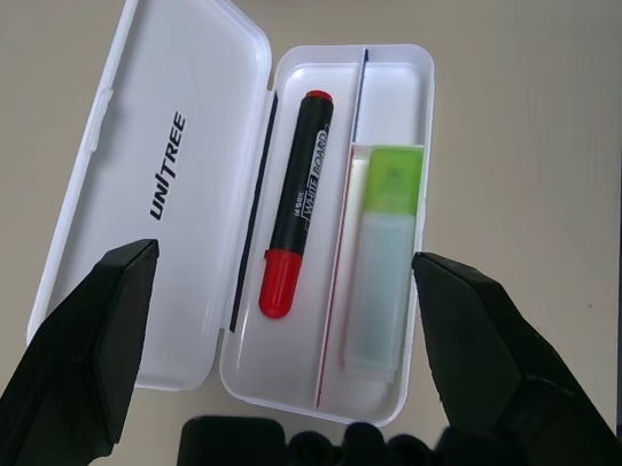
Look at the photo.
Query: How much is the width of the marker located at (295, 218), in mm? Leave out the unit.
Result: 17
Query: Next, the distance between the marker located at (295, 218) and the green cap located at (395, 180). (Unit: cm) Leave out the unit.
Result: 5.3
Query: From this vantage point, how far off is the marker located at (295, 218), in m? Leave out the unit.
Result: 0.230
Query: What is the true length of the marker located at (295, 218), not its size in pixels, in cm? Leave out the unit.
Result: 12.6
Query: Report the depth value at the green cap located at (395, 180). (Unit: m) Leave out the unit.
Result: 0.226
